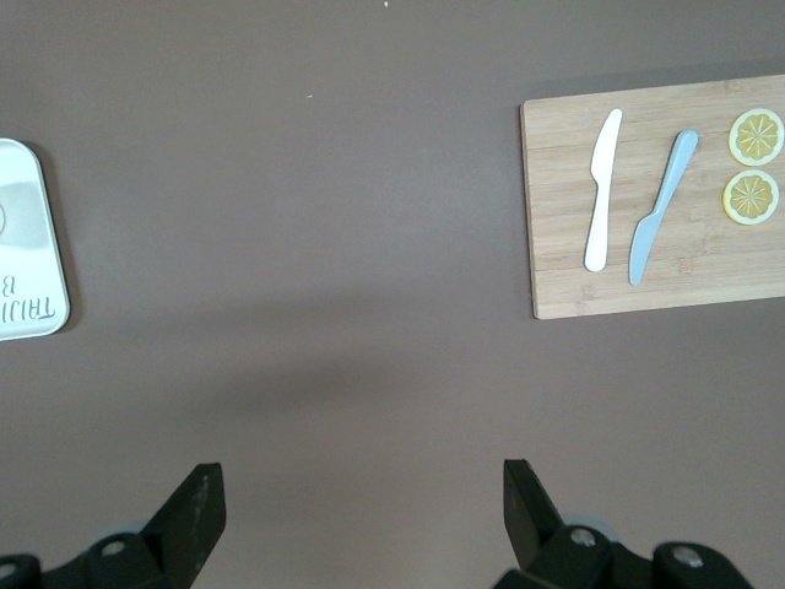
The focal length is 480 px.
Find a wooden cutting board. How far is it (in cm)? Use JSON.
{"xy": [707, 258], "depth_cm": 52.3}
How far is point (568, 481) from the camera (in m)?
0.569
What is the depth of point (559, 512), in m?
0.574
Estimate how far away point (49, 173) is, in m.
0.529
